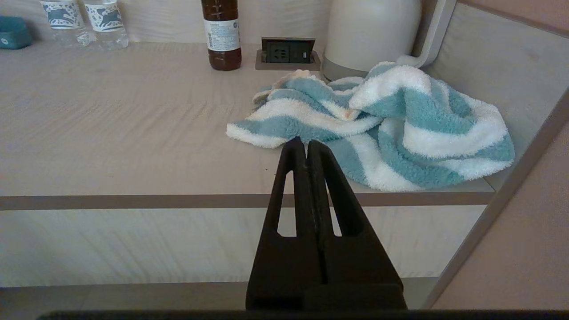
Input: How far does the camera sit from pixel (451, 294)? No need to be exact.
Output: Looks like 42 cm.
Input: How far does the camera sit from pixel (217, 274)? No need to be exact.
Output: Looks like 38 cm.
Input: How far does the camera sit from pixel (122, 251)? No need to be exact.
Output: Looks like 34 cm.
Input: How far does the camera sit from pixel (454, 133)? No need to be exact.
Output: Looks like 25 cm.
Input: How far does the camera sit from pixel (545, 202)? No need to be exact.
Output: Looks like 28 cm.
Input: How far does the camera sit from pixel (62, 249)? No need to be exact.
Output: Looks like 33 cm.
